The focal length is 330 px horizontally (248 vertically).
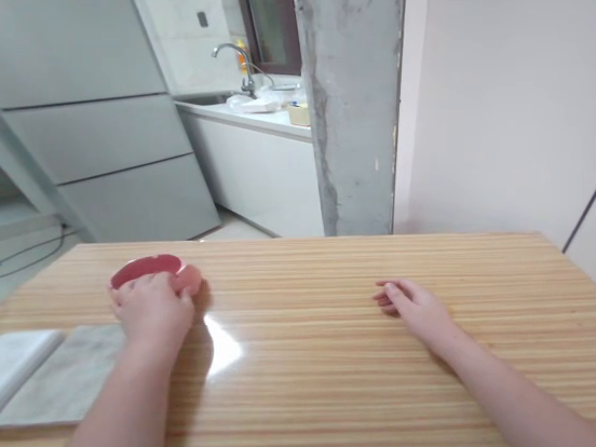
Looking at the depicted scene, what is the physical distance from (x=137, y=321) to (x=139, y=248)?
312 mm

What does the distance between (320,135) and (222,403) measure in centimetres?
70.1

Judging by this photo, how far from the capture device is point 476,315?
41.4cm

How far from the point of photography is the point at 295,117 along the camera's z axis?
103.6cm

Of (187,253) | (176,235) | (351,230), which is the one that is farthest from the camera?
(176,235)

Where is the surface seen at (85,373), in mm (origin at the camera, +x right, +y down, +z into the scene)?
(-229, 219, 434)

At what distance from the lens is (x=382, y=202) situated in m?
0.781

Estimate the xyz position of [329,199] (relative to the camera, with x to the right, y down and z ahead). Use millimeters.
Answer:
(96, -94, 954)

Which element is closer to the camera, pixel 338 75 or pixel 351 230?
pixel 338 75

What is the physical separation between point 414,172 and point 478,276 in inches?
14.56

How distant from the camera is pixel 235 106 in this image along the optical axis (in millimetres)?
1283

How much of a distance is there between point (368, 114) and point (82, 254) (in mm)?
643

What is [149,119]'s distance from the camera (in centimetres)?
141.4

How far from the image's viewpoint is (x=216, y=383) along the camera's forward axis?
0.407m

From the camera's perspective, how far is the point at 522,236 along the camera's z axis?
0.542m

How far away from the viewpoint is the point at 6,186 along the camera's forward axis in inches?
140.05

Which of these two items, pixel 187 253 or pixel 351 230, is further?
pixel 351 230

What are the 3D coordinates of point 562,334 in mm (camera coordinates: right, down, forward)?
(321, 179, 366)

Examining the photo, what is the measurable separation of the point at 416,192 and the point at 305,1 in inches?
22.04

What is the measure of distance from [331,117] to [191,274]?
52.9 centimetres

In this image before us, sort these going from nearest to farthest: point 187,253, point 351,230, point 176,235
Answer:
point 187,253 → point 351,230 → point 176,235

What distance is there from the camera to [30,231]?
2238mm
